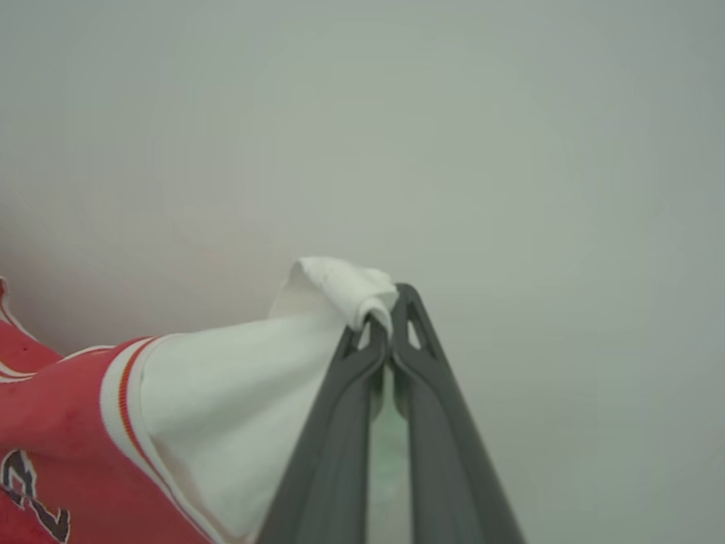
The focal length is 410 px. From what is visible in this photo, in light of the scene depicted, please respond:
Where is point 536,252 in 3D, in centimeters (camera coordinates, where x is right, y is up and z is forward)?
(10.4, 1.2, 23.8)

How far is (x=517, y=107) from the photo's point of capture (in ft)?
0.713

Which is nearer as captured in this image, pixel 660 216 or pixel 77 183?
pixel 660 216

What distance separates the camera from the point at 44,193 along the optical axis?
28.0 cm

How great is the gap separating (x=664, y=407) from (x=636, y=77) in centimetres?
20.7

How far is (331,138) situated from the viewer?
0.238 meters

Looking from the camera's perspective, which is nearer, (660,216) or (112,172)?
(660,216)

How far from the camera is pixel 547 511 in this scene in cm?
29.7

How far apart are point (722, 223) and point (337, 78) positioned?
233 millimetres

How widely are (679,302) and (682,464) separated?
0.125 m

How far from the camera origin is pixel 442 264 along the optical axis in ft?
0.820

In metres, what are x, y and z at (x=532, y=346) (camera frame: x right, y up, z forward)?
(0.109, -0.048, 0.256)

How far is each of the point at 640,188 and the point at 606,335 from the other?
0.091 metres

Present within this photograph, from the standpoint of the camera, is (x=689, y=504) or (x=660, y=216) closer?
(x=660, y=216)

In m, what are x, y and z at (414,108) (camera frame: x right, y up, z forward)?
(0.029, 0.092, 0.226)

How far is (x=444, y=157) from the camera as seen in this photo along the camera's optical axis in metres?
0.231

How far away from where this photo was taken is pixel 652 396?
253 millimetres

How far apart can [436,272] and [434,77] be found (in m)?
0.111

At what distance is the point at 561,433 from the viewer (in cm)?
27.3

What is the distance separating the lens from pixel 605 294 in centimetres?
23.9

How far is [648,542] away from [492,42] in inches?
14.61
